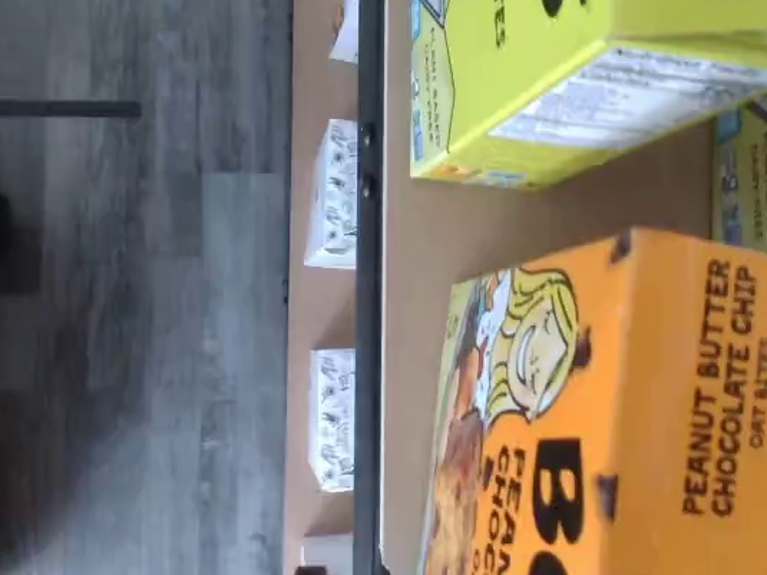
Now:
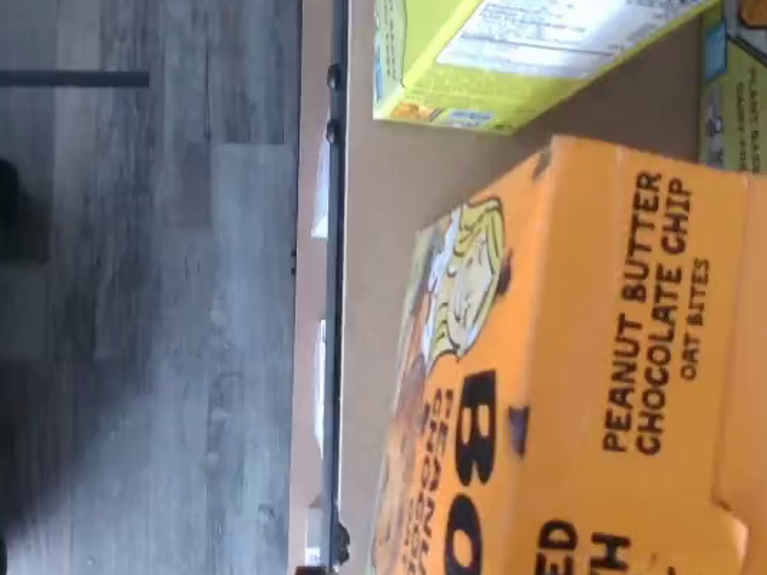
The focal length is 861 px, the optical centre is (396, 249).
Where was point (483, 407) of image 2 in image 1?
[567, 473]
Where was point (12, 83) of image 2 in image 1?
[2, 114]
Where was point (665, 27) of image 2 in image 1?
[708, 113]
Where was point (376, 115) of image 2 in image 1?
[413, 174]
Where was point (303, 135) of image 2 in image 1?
[295, 165]
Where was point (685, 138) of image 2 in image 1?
[700, 192]
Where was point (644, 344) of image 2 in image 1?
[717, 417]
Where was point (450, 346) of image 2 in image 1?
[516, 406]
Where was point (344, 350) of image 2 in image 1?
[385, 399]
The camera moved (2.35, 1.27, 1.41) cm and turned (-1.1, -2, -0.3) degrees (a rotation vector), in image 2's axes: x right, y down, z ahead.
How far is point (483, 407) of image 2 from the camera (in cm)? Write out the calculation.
Match in image 1: (567, 473)
Lens distortion: small
With the camera's turn undone = (567, 473) rotated by (1.1, 2, 0.3) degrees = (596, 458)
Parallax in x = 596 − 483 = 113 px
Pixels from centre = 596 − 396 = 200 px
Depth = (focal length × move right − pixels from centre × move ahead) ÷ parallax = (861 × 2.35 − 200 × 1.41) ÷ 113 = (2023.35 − 282) ÷ 113 = 1741.35 ÷ 113 = 15.4 cm
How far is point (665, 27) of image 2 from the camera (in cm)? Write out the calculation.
Match in image 1: (708, 113)
Lens distortion: small
With the camera's turn undone = (708, 113) rotated by (1.1, 2, 0.3) degrees = (744, 96)
Parallax in x = 744 − 665 = 79 px
Pixels from centre = 744 − 396 = 348 px
Depth = (focal length × move right − pixels from centre × move ahead) ÷ parallax = (861 × 2.35 − 348 × 1.41) ÷ 79 = (2023.35 − 490.68) ÷ 79 = 1532.67 ÷ 79 = 19.4 cm
